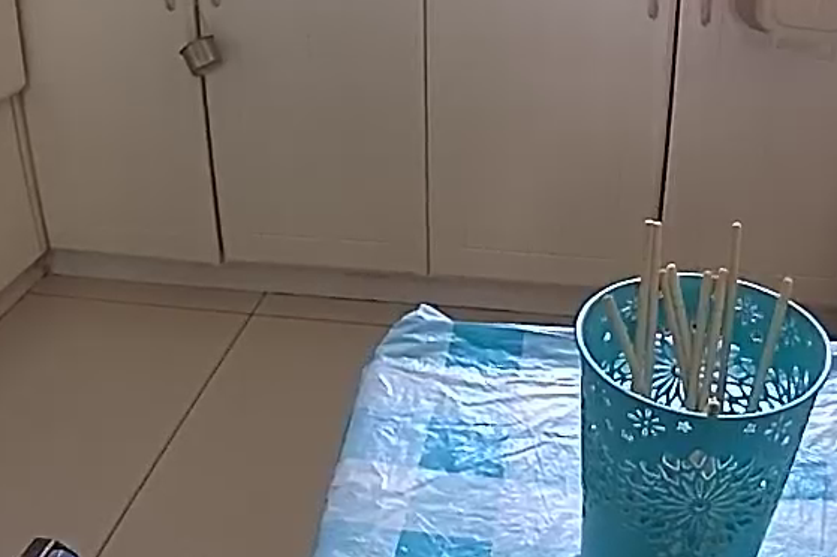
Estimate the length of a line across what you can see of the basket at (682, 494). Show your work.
Real span: about 10.5 cm
Opposite edges: (583, 452), (795, 452)
Span in the image = 795 - 583 = 212 px
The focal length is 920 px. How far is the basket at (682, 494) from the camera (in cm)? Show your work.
Depth = focal length * real span / span in the image = 920 * 10.5 / 212 = 45.6 cm
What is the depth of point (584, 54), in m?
1.311
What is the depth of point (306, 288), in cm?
159.6
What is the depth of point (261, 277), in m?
1.603
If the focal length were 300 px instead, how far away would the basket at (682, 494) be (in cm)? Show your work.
Depth = focal length * real span / span in the image = 300 * 10.5 / 212 = 14.9 cm
